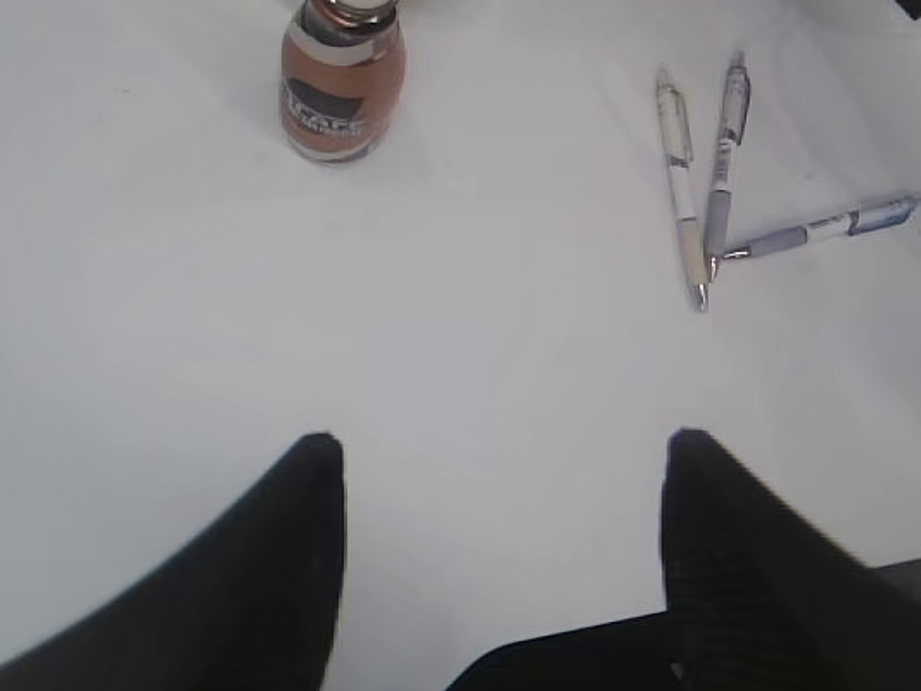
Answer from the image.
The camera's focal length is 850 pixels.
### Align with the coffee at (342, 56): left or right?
left

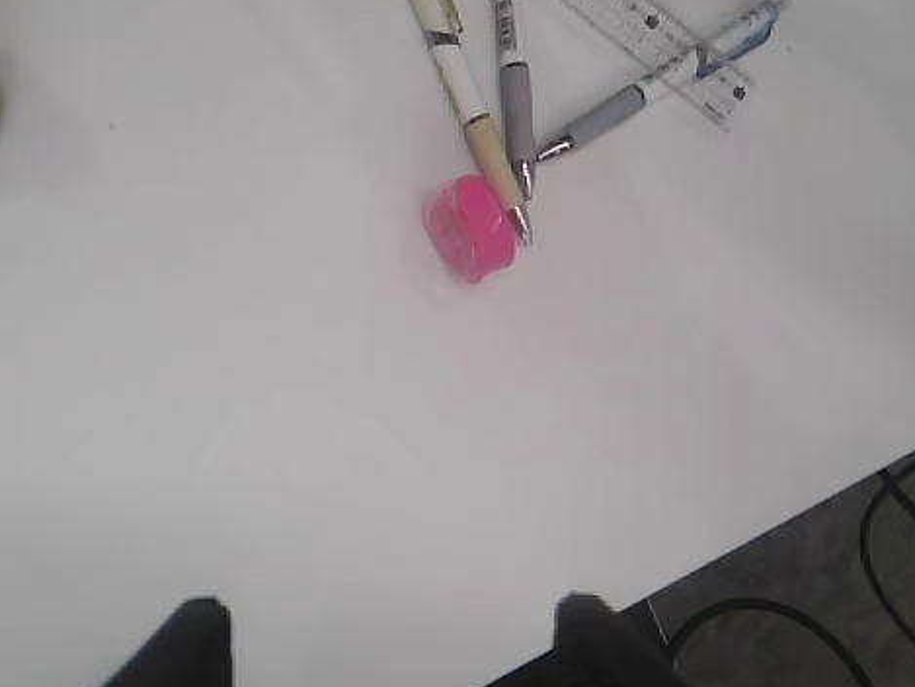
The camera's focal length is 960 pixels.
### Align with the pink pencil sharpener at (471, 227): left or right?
right

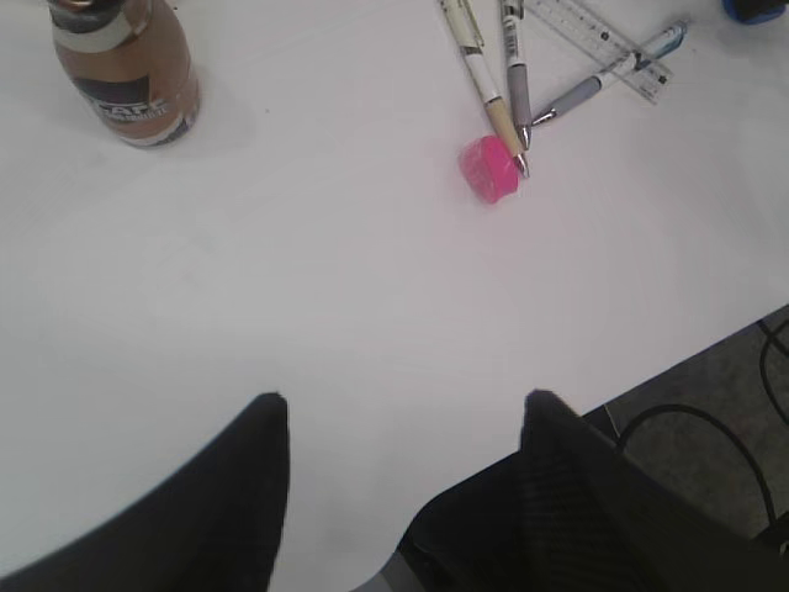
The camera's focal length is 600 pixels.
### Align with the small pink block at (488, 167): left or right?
right

